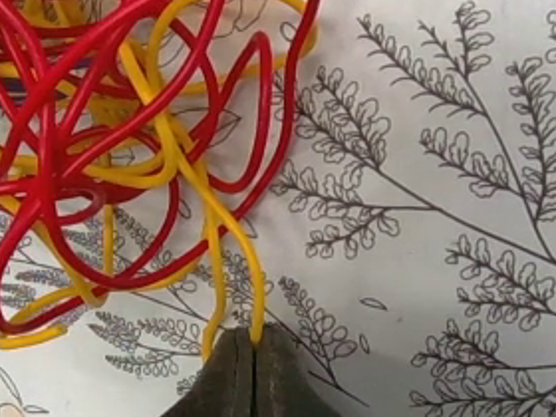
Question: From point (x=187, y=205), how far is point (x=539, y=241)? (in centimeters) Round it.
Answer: About 7 cm

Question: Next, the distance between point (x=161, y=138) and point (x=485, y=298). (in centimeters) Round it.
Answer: About 6 cm

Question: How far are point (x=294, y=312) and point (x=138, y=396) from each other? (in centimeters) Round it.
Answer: About 4 cm

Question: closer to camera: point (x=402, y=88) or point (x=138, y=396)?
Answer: Point (x=402, y=88)

